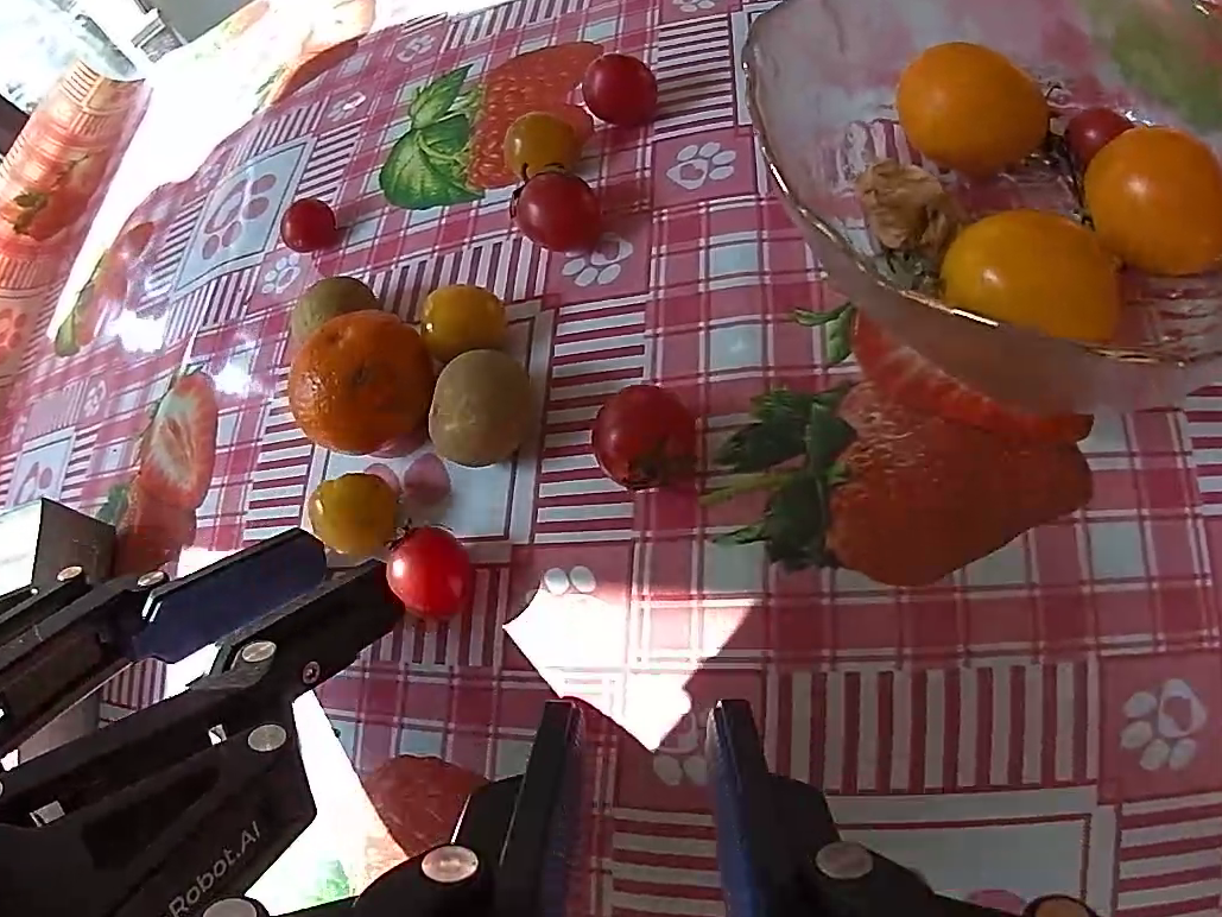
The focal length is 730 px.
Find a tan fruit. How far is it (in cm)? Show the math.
Location: (483, 396)
Opposite edges: (480, 349), (480, 466)
Size in the image = 466 - 349 = 117 px
Real size ≈ 2.7 cm
Depth = focal length · real size / size in the image = 730 · 2.7 / 117 = 16.8 cm
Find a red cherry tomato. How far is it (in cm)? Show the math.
Location: (431, 573)
Opposite edges: (399, 541), (464, 605)
Size in the image = √((464 - 399)² + (605 - 541)²) = 91 px
Real size ≈ 2.1 cm
Depth = focal length · real size / size in the image = 730 · 2.1 / 91 = 16.8 cm
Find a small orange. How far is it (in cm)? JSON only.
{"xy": [972, 112], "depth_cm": 13.3}
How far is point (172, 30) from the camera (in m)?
1.118
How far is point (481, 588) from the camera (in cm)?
17.0
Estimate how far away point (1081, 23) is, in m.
0.123
